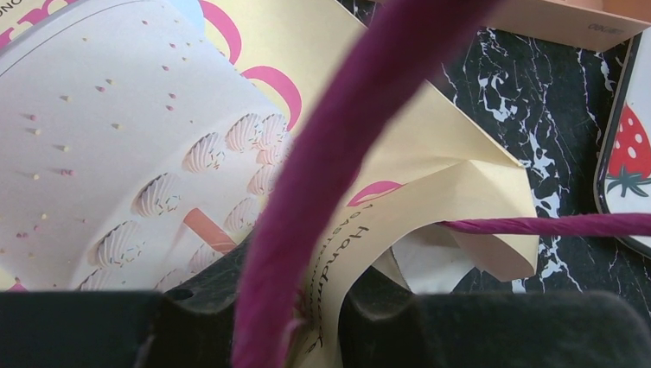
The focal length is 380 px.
1. Between pixel (616, 153) and pixel (366, 250), what's closest to the camera?
pixel (366, 250)
2. What's the depth of pixel (28, 224) in this frame (cm)? Round it. Digits only.
12
3. Distance of pixel (622, 246) from camera < 19 centimeters?
no
4. Estimate how far from the lens pixel (465, 83) is. (in cm) Round it. Digits only.
31
5. Tell me the distance from the viewpoint to pixel (612, 20). (in cm) Round it. Digits only.
31
